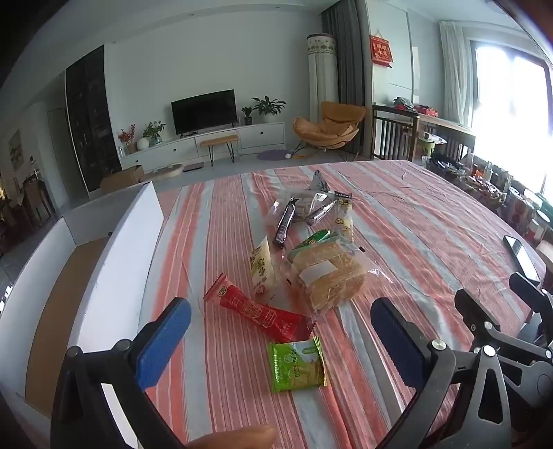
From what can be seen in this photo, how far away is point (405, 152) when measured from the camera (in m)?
1.791

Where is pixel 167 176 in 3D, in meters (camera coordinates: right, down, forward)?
(-1.395, -0.760, 2.301)

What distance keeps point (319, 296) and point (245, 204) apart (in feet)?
1.056

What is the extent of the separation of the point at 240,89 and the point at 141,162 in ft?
5.511

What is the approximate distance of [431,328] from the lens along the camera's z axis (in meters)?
0.200

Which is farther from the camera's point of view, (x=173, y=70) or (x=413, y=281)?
(x=173, y=70)

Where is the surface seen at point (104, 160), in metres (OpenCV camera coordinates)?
(-2.592, -1.146, 2.188)

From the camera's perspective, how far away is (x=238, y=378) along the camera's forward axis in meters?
0.183

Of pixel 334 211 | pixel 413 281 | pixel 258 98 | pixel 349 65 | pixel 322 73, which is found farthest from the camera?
pixel 258 98

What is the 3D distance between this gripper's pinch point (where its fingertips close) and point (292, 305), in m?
0.137

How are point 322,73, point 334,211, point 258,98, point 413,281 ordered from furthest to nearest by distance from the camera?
point 258,98, point 322,73, point 334,211, point 413,281

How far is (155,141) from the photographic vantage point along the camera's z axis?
93.76 inches

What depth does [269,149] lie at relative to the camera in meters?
2.731

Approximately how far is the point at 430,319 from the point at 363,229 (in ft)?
0.689

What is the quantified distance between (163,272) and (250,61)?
3021mm

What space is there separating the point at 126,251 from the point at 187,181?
214.7cm

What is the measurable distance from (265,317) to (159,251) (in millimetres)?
260

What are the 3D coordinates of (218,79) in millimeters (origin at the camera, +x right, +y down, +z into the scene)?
(-806, -2094, 2173)

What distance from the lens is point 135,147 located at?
2.339 m

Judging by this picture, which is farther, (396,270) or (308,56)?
(308,56)

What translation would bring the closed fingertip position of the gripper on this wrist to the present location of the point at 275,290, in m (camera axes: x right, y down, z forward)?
(-0.004, 0.029, 0.122)

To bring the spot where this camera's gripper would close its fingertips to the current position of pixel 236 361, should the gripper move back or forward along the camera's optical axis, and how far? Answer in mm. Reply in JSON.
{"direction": "forward", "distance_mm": 69}

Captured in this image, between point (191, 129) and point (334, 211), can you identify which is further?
point (191, 129)

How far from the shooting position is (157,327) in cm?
7.2

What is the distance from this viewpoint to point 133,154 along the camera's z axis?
2285 mm

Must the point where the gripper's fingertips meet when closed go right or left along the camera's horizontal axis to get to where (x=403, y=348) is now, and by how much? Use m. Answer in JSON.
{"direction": "right", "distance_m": 0.051}

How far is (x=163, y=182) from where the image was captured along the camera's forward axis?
7.396ft
